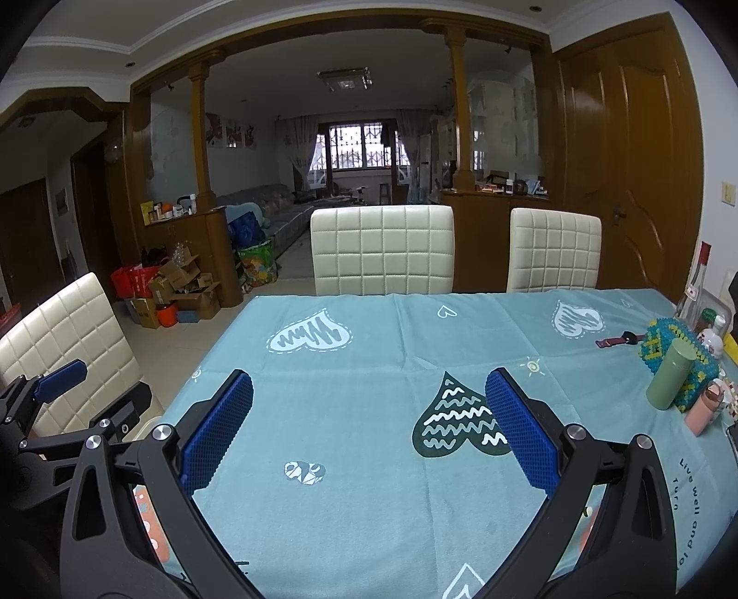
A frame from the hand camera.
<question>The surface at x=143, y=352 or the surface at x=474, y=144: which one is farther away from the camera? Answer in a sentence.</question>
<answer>Of the two, the surface at x=143, y=352 and the surface at x=474, y=144, the farther is the surface at x=474, y=144.</answer>
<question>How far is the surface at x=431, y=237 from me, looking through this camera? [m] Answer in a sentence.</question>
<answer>The surface at x=431, y=237 lies at roughly 0.75 m from the camera.</answer>
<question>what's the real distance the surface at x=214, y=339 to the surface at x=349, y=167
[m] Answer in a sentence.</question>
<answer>As the crow flies, the surface at x=214, y=339 to the surface at x=349, y=167 is 4.27 m.</answer>
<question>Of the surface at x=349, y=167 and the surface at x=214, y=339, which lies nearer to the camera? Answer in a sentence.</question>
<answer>Of the surface at x=349, y=167 and the surface at x=214, y=339, the lower depth value goes to the surface at x=214, y=339.</answer>
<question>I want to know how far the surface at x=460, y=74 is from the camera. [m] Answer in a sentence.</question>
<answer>Measured from the camera, the surface at x=460, y=74 is 1.50 m away.</answer>
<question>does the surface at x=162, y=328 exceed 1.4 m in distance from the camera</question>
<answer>yes</answer>
